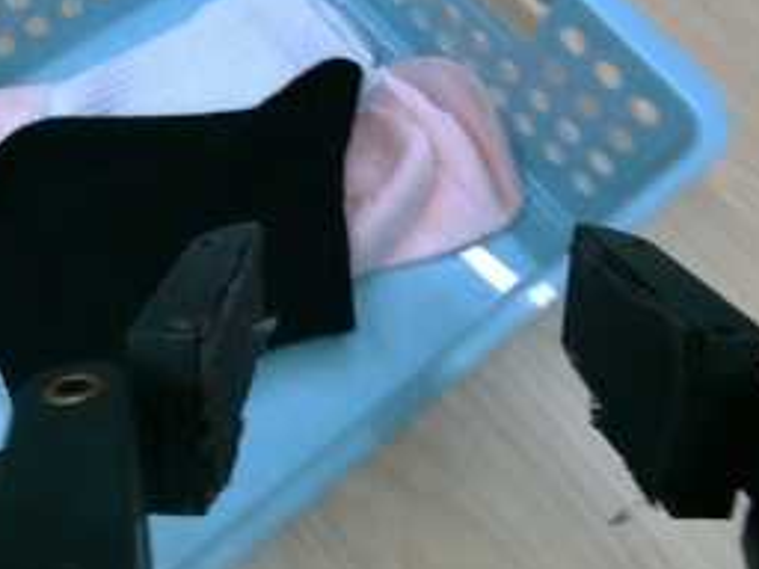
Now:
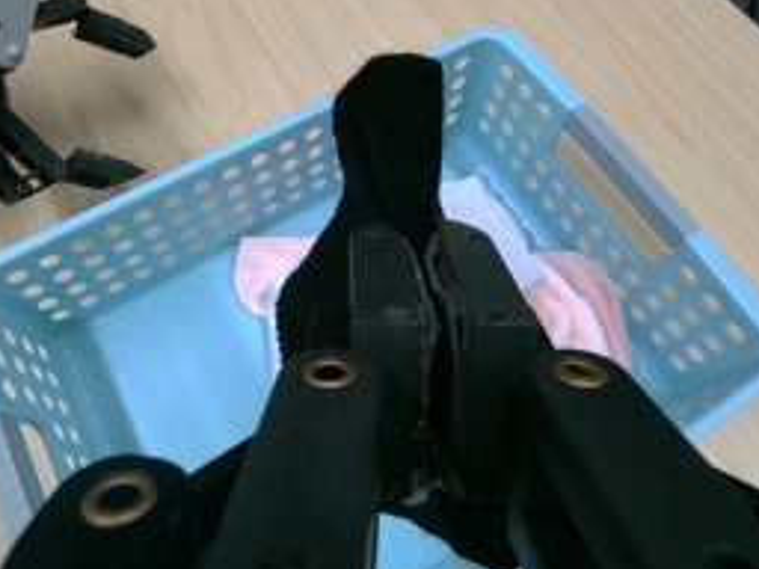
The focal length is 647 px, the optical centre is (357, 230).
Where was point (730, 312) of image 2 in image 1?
[635, 80]
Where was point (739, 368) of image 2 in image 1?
[655, 164]
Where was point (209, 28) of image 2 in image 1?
out of view
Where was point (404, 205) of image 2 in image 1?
moved
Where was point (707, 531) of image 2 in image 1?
on the gripper
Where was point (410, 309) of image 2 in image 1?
on the gripper
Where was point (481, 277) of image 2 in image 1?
on the gripper
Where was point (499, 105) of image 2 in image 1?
out of view
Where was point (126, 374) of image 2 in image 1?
out of view
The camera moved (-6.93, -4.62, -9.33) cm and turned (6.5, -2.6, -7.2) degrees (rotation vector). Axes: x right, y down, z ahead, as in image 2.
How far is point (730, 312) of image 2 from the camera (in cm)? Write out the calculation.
Same point in image 1: (635, 80)
Lens distortion: small
Corrected for the turn = (635, 80) rotated by (-6.5, 2.6, 7.2) degrees = (678, 191)
Disparity in y = 191 - 312 = -121 px
Pixels from centre = 191 - 230 = -39 px
Depth = (focal length × move down - pixels from centre × move ahead) / disparity = (647 × (-4.62) - (-39) × (-9.33)) / (-121) = (-2989.14 - 363.87) / (-121) = -3353.01 / (-121) = 27.7 cm
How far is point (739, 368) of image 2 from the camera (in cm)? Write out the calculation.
Same point in image 1: (655, 164)
Lens distortion: small
Corrected for the turn = (655, 164) rotated by (-6.5, 2.6, 7.2) degrees = (692, 277)
Disparity in y = 277 - 368 = -91 px
Pixels from centre = 277 - 230 = 47 px
Depth = (focal length × move down - pixels from centre × move ahead) / disparity = (647 × (-4.62) - 47 × (-9.33)) / (-91) = (-2989.14 - (-438.51)) / (-91) = -2550.63 / (-91) = 28.0 cm
